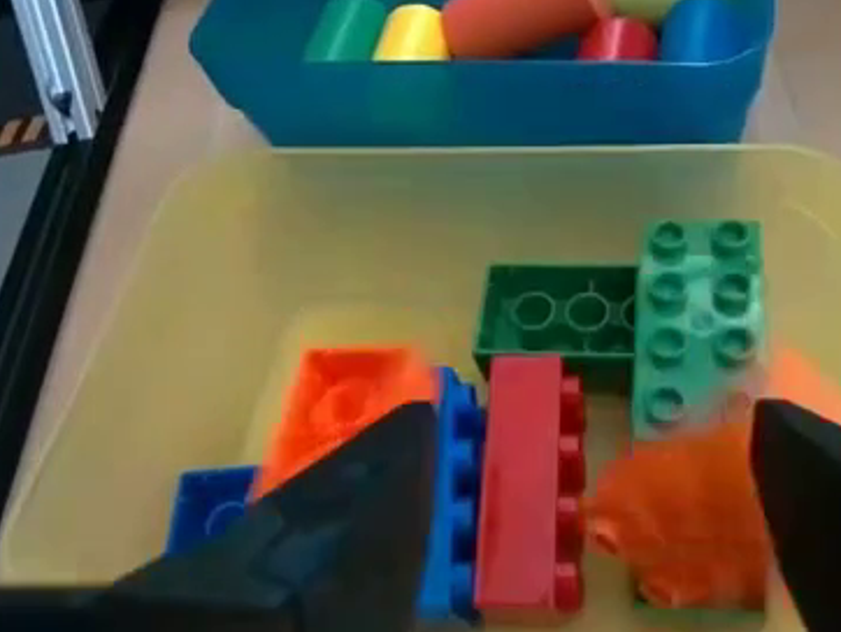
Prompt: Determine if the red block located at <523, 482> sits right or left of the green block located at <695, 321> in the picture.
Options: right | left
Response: left

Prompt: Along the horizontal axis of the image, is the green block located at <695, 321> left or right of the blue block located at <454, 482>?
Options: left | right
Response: right

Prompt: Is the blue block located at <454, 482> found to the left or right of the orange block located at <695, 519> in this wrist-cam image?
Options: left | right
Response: left

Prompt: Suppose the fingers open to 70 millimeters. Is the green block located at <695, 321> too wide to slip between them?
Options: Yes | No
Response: No

